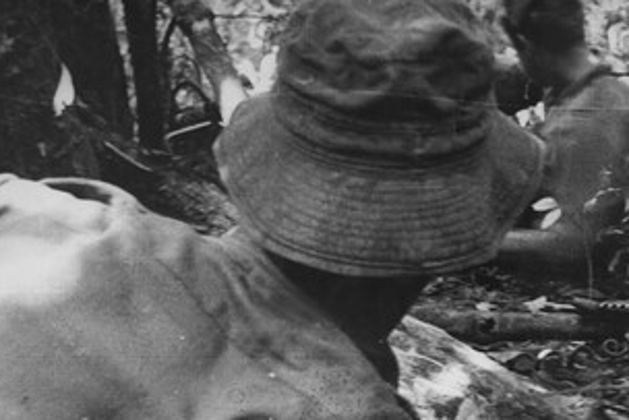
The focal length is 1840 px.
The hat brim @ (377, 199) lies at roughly one hundred sixty-seven centimetres from the camera.
